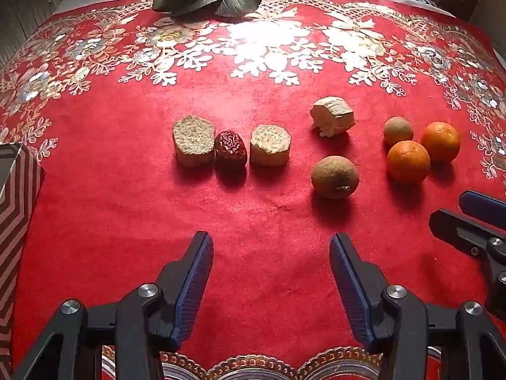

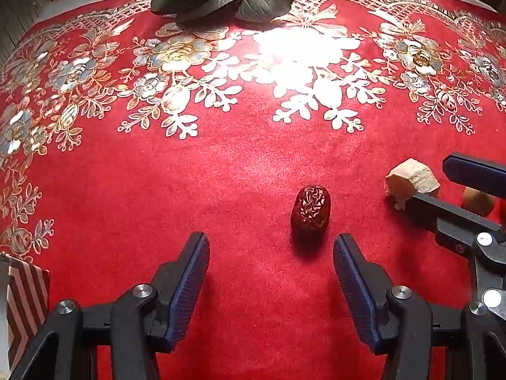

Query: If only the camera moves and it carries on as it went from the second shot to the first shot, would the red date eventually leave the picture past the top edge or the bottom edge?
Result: the top edge
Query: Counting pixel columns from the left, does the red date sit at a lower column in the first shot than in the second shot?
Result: yes
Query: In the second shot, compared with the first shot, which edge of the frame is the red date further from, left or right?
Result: left
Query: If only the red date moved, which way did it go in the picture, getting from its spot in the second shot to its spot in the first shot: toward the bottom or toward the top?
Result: toward the top
